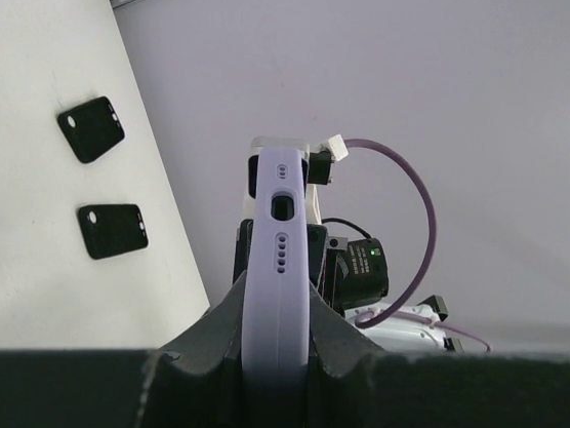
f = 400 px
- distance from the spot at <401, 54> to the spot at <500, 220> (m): 0.39
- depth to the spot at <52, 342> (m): 0.42
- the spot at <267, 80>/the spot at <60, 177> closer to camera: spot at <60, 177>
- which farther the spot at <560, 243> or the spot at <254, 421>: spot at <560, 243>
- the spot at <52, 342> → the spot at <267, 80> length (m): 0.62
